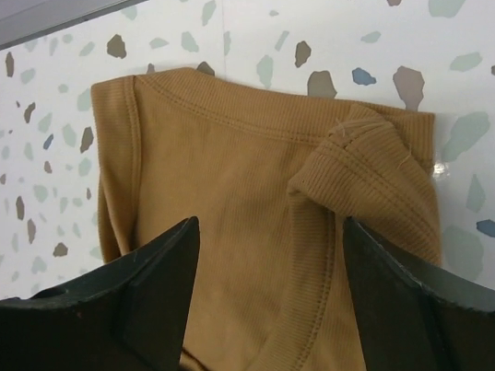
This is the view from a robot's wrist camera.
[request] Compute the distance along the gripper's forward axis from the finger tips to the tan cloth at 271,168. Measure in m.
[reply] 0.044 meters
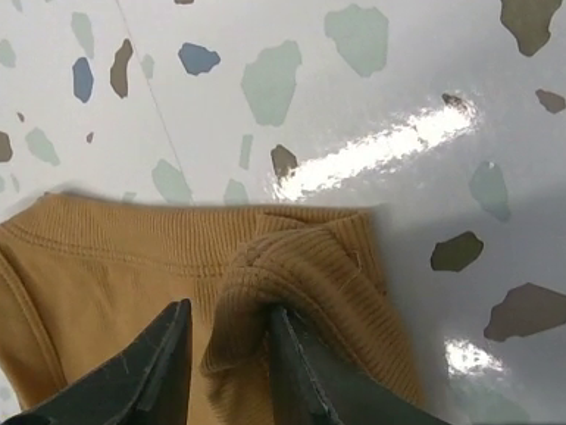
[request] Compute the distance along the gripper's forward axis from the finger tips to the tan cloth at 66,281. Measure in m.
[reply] 0.056 meters
